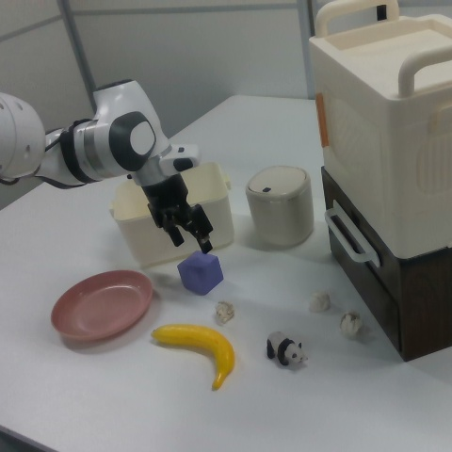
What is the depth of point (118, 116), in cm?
91.1
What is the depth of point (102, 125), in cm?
89.4
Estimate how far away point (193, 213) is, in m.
1.043
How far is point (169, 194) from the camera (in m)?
1.041
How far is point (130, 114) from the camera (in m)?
0.931
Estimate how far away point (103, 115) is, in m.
0.911
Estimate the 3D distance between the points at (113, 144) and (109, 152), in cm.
1.3
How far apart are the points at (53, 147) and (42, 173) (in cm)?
4.8
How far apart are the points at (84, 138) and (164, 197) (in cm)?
19.0
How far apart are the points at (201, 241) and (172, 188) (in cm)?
11.7
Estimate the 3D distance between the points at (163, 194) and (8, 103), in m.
0.385
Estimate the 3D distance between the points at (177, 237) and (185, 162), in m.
0.205
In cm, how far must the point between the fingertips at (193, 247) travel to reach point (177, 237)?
4.6
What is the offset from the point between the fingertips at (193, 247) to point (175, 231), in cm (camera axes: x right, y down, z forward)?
-3.9, -3.2, 1.5
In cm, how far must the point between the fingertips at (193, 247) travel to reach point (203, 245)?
5.6
